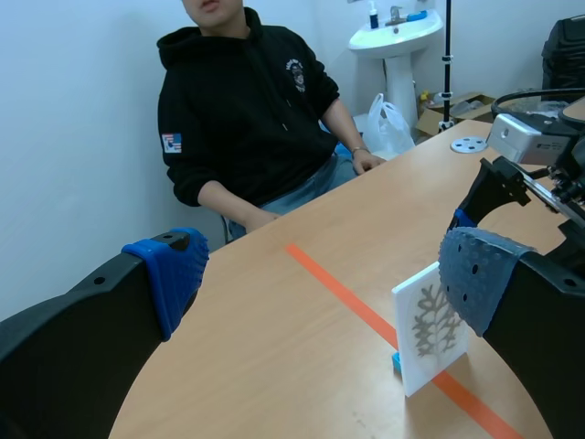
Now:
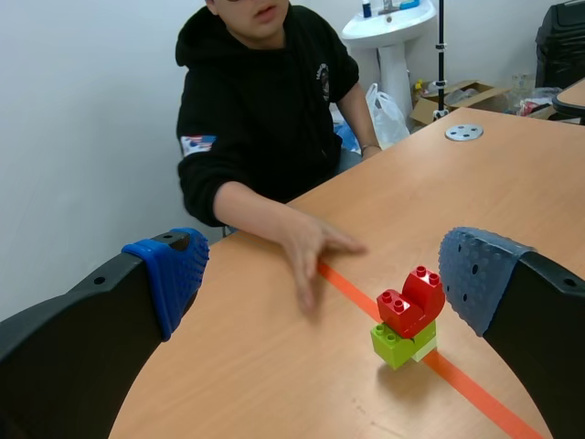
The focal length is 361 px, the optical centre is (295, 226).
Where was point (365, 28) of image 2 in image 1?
[372, 39]
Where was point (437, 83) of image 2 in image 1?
[443, 95]
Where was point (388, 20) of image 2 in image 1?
[395, 31]
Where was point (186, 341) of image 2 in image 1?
[186, 348]
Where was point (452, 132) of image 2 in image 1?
[457, 144]
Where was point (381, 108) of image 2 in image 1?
[386, 118]
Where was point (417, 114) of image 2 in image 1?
[422, 125]
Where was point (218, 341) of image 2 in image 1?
[217, 349]
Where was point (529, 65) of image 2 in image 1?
[535, 78]
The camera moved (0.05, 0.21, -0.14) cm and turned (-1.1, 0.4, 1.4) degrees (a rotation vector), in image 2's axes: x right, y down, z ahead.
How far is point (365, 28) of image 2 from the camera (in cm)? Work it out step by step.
In image 1: (372, 39)
Lens distortion: small
Corrected for the turn = (372, 39) rotated by (1.1, -0.4, -1.4) degrees = (365, 29)
Disparity in y = 29 - 28 = 1 px, too small to triangulate
Depth ≈ 222.0 cm
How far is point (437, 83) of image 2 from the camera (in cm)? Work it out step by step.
In image 1: (443, 95)
Lens distortion: small
Corrected for the turn = (443, 95) rotated by (1.1, -0.4, -1.4) degrees = (438, 84)
Disparity in x = 438 - 437 = 1 px, too small to triangulate
Depth ≈ 173.2 cm
